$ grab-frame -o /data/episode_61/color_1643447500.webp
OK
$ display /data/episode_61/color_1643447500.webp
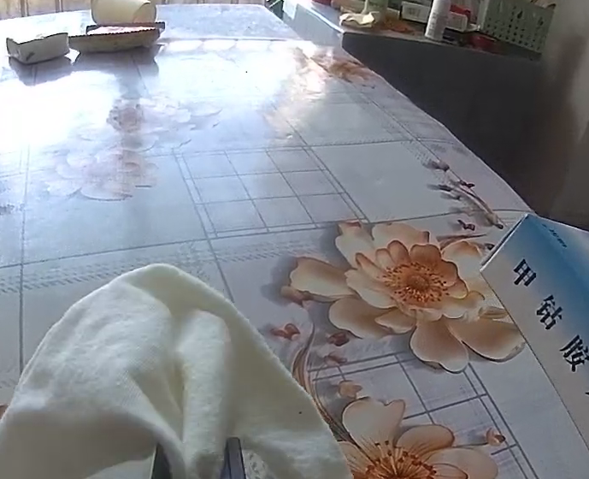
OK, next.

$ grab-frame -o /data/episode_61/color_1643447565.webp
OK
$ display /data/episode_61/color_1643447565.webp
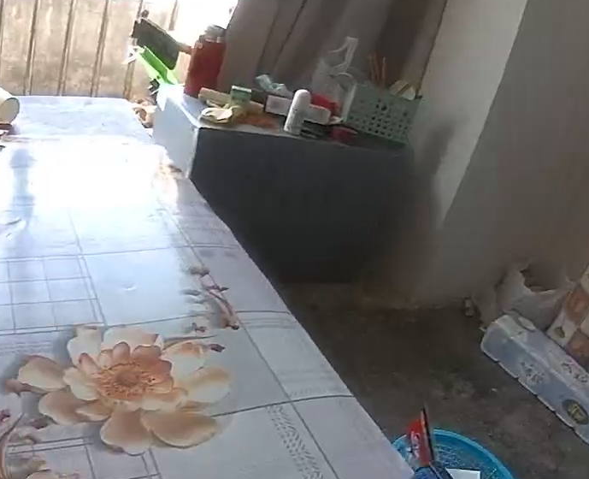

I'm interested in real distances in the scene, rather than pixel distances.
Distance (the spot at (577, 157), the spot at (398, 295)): 76.6 cm
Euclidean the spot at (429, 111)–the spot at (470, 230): 35.4 cm
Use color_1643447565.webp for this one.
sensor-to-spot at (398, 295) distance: 154.2 cm
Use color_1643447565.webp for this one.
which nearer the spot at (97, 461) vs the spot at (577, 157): the spot at (97, 461)
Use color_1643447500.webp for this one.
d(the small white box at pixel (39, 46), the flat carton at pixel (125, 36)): 9.1 cm
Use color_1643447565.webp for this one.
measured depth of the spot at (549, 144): 143.2 cm
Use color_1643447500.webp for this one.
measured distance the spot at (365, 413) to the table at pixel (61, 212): 20.2 cm
